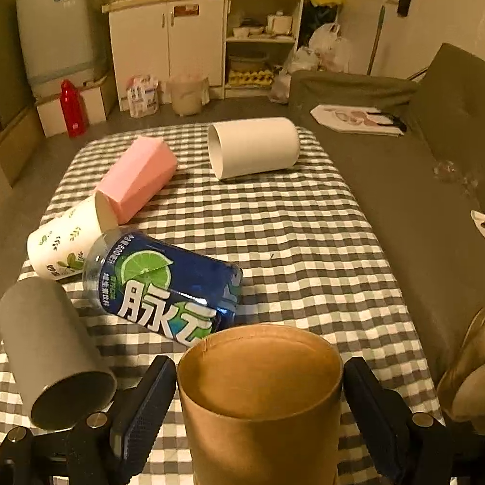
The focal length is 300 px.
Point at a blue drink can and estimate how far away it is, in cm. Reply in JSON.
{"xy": [164, 288], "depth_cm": 17.8}
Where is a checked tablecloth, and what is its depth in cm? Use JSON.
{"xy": [294, 244], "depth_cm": 28.7}
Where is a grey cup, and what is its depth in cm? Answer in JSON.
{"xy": [53, 355], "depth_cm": 14.4}
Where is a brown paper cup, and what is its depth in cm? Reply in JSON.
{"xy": [265, 427], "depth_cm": 8.6}
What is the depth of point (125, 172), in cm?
27.1
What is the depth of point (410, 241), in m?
0.61
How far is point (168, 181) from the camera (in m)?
0.33
